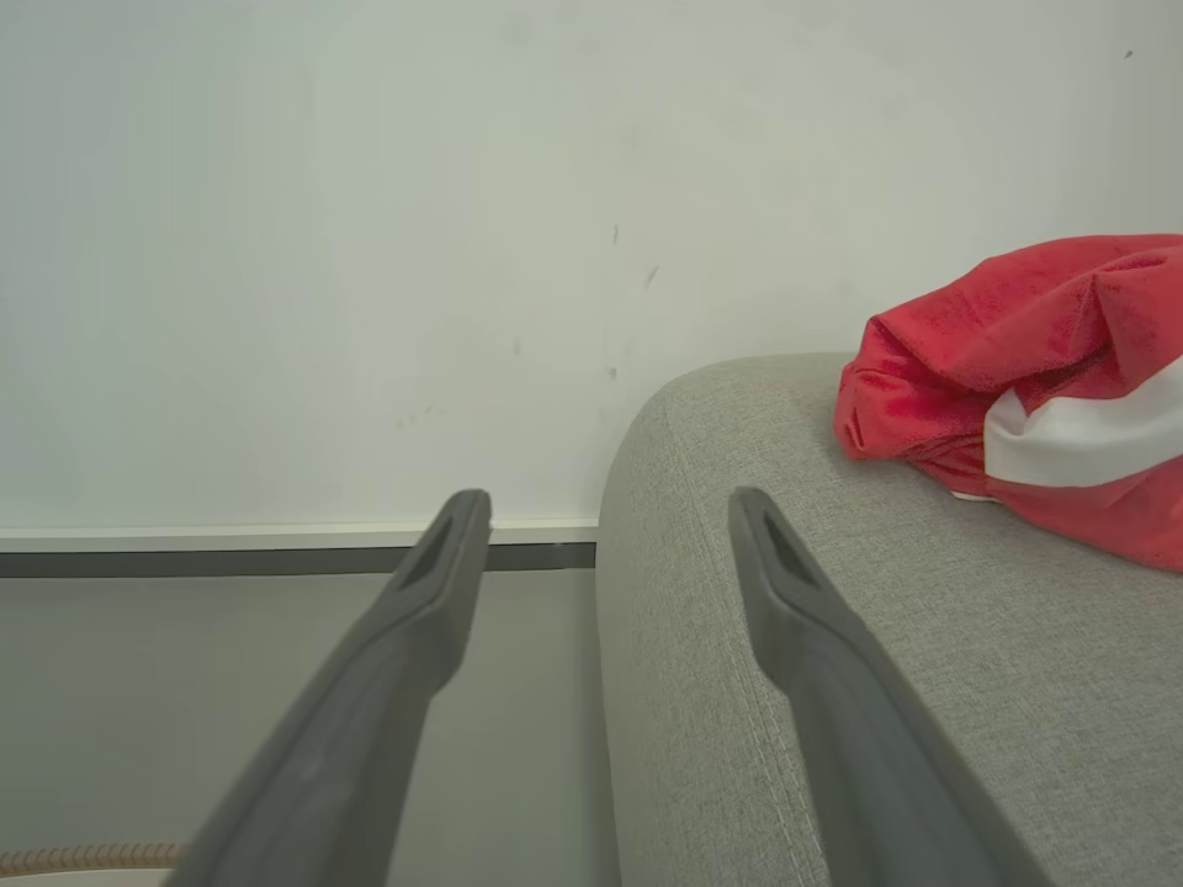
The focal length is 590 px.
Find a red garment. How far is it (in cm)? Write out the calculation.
Location: (1065, 377)
Edge pixels: (1015, 510), (1114, 237)
Size in the image = √((1114 − 1015)² + (510 − 237)²) = 290 px
True size ≈ 11.0 cm
Depth = focal length × true size ÷ size in the image = 590 × 11.0 ÷ 290 = 22.4 cm
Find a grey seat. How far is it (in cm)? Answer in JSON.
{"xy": [1174, 712], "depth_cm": 17.8}
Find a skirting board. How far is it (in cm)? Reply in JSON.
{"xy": [270, 537], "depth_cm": 62.7}
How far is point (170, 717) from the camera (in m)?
0.53
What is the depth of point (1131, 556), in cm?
22.5
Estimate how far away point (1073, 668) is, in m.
0.19
